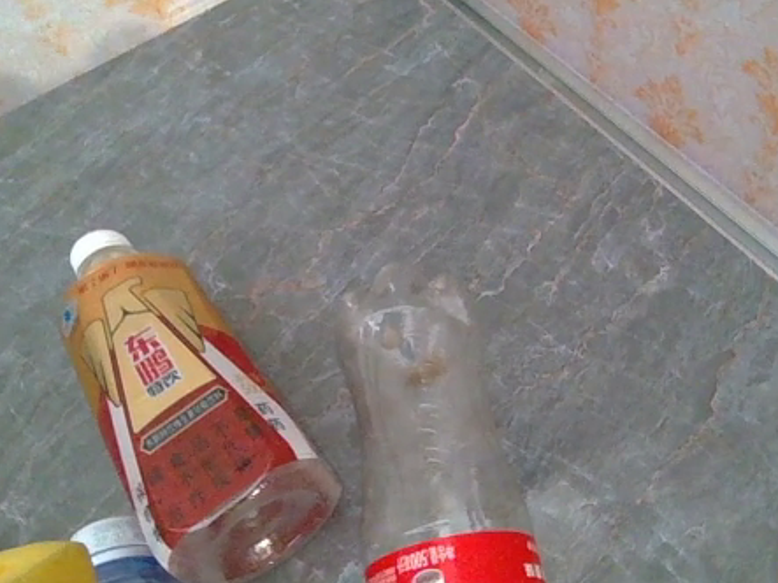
Operator: If this image were rotated 180 degrees, which side of the gripper would the white-capped bottle seen at (194, 429) be on, left or right?
Robot: Right
Operator: Which border of the frame, left or right, lies furthest from the white-capped bottle seen at (194, 429)?
Robot: Right
